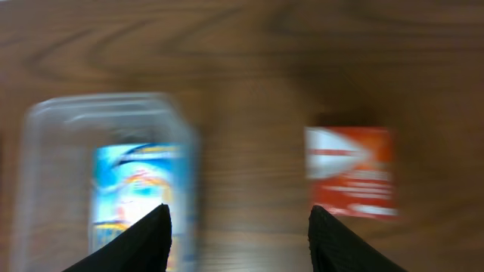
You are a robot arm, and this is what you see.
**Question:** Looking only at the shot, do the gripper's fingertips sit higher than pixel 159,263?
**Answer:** yes

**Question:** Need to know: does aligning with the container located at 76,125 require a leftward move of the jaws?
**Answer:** yes

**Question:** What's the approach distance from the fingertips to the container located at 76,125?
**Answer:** 145 mm

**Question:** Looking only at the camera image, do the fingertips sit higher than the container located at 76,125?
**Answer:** no

